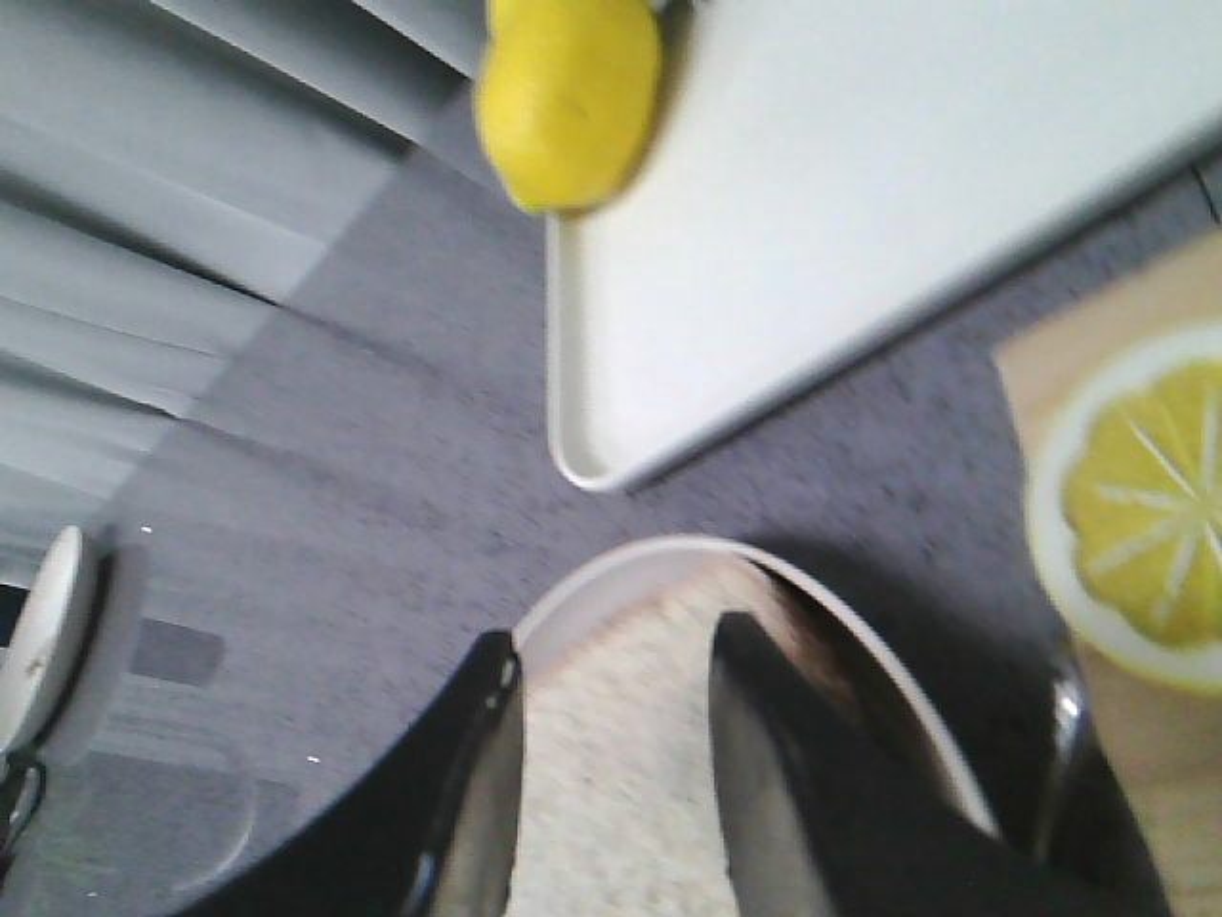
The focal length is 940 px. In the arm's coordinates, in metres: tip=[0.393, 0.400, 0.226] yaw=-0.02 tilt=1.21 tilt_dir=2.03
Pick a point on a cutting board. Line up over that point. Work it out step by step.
Cutting board: pixel (1159, 734)
Spot straight below the gripper: (1074, 820)
Offset right in the image: about 0.022 m
Offset up in the image: about 0.007 m
Image right, in the arm's axes = (cos(yaw), sin(yaw)) = (cos(-0.02), sin(-0.02)) = (1.000, -0.020)
Image up, in the arm's axes = (-sin(yaw), cos(yaw)) = (0.020, 1.000)
Move = offset right * image right + offset up * image up = 0.022 * (1.000, -0.020) + 0.007 * (0.020, 1.000) = (0.022, 0.007) m
Target = tip + move = (0.393, 0.400) + (0.022, 0.007) = (0.415, 0.407) m
Distance to move = sqrt(0.022^2 + 0.007^2) = 0.023 m
Lined up to begin with (within 0.02 m)? 0.023 >= 0.02, so no
